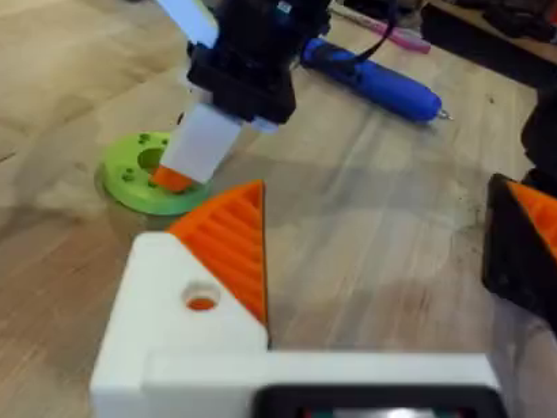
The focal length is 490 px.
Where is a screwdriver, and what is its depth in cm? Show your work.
Pixel: (383, 86)
Edge pixels: (370, 99), (386, 68)
Size in pixels = √((386 - 370)² + (99 - 68)²) = 35 px
Physical size ≈ 4.4 cm
Distance from the camera = focal length × physical size / size in pixels = 490 × 4.4 / 35 = 61.6 cm
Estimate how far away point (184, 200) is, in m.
0.379
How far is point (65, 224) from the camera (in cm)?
34.8
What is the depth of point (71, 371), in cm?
27.1
